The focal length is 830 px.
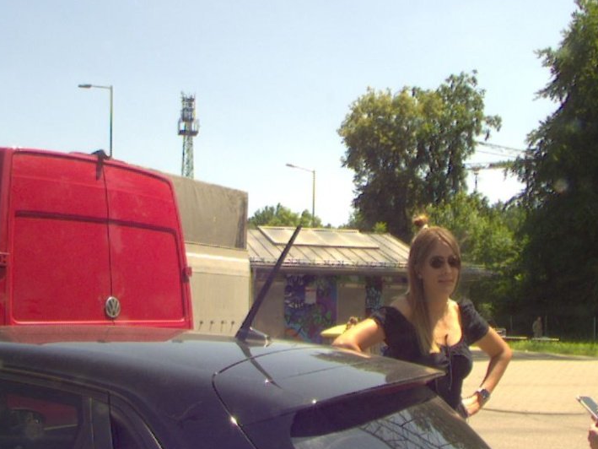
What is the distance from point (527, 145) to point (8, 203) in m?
56.2

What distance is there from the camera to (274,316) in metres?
29.0

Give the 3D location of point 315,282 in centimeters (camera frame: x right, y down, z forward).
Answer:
(53, 202, 2968)

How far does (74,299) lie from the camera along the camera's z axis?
5.18 m

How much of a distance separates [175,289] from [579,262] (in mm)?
53281

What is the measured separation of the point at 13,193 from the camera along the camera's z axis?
494 centimetres

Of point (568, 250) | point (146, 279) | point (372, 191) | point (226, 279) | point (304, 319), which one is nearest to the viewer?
point (146, 279)

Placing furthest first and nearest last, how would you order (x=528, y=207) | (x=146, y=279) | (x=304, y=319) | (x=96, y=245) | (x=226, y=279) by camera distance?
1. (x=528, y=207)
2. (x=304, y=319)
3. (x=226, y=279)
4. (x=146, y=279)
5. (x=96, y=245)

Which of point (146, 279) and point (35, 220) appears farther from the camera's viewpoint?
point (146, 279)

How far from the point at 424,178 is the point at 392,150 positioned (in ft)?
20.5

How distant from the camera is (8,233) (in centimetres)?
489

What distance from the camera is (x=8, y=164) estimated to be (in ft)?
16.2

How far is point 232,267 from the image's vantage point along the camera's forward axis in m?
9.26

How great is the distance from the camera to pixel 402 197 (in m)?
65.9

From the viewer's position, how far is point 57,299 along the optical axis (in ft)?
16.7

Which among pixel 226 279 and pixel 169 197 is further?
pixel 226 279

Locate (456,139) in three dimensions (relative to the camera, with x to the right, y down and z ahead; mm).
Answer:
(11906, -6086, 65080)

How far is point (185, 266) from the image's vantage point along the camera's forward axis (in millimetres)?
6191

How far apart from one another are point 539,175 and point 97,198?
50192mm

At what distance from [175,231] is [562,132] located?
49779 millimetres

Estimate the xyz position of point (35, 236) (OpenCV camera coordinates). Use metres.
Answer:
(-1.62, 0.07, 5.02)

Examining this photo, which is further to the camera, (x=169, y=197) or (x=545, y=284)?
(x=545, y=284)

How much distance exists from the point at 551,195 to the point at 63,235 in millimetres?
53778
